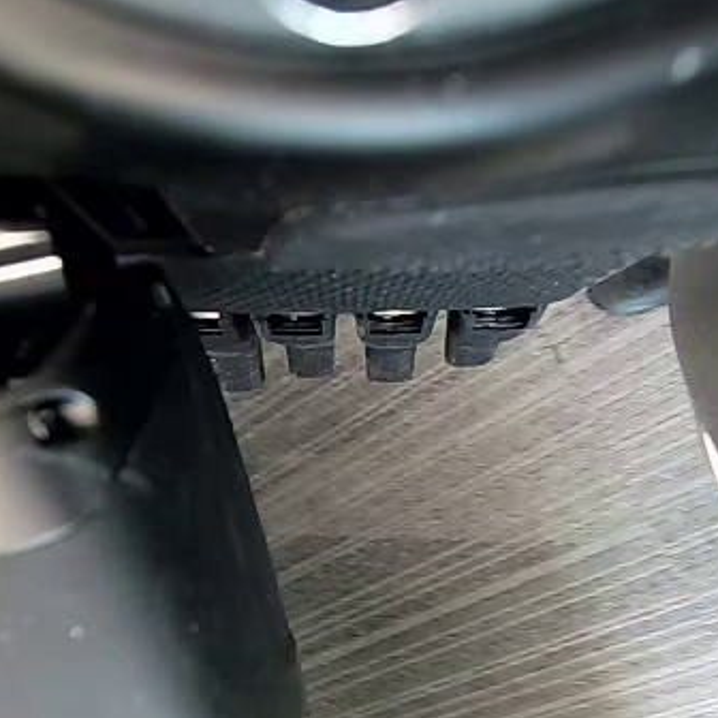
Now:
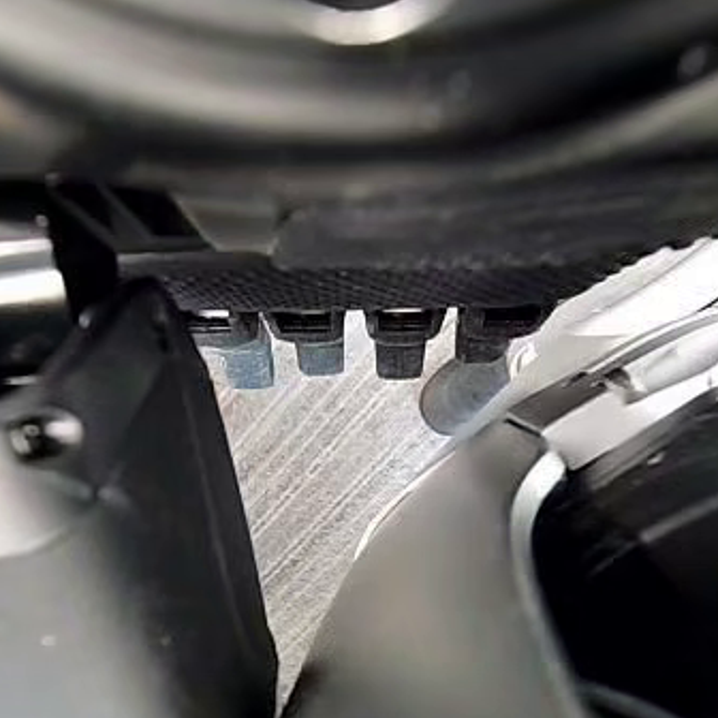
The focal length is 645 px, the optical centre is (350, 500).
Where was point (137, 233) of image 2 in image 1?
on the gripper
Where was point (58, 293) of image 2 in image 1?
moved
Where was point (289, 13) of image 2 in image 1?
moved
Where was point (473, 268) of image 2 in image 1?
on the gripper
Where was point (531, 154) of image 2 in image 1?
on the gripper
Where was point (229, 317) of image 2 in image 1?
on the gripper
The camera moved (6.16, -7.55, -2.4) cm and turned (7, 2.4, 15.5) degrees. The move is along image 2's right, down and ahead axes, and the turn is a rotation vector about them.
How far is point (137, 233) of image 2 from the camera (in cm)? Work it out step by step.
Same point in image 1: it moves with the camera, so can't triangulate
Depth by eye ≈ 6.3 cm
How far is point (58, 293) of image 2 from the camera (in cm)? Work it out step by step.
Same point in image 1: it moved, so can't triangulate
Depth by eye ≈ 5.3 cm
